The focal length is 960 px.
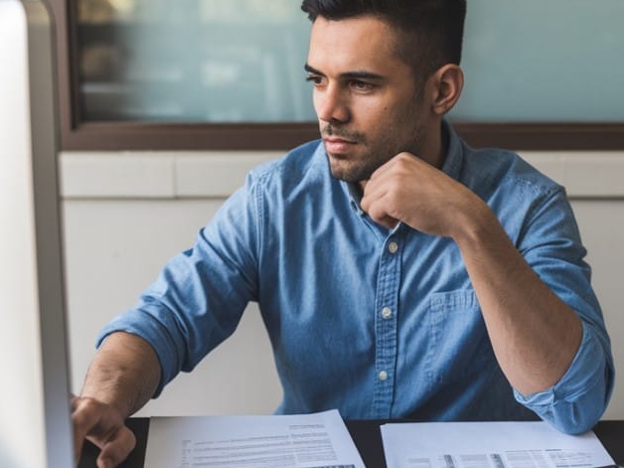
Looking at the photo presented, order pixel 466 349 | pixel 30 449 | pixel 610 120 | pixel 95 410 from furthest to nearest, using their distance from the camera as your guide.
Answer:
pixel 610 120, pixel 466 349, pixel 95 410, pixel 30 449

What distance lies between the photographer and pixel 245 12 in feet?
7.86

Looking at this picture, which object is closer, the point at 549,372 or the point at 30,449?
the point at 30,449

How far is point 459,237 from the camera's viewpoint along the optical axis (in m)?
1.25

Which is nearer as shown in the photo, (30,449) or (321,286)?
(30,449)

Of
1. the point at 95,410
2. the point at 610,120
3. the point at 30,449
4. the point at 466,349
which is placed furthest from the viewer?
the point at 610,120

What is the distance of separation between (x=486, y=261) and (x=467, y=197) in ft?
0.30

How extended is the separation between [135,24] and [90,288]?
66cm

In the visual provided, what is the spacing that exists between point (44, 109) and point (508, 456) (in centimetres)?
68

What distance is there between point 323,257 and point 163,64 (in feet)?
3.47

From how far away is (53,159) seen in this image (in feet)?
2.34

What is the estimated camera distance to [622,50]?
92.3 inches

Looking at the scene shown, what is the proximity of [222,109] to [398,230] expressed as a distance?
41.2 inches

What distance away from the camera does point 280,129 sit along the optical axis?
2357 millimetres

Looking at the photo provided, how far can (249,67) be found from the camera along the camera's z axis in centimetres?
242

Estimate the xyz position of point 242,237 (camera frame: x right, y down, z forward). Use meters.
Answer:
(-0.11, 0.01, 1.57)

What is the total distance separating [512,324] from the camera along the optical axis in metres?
1.22

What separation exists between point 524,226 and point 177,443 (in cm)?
64

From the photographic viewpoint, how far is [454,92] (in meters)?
1.60

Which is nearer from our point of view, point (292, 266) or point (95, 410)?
point (95, 410)

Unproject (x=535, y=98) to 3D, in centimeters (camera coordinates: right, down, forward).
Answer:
(55, -34, 238)

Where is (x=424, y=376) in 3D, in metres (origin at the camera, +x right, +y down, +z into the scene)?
(0.17, 0.22, 1.47)

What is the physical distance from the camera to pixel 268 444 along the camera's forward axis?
3.81 feet
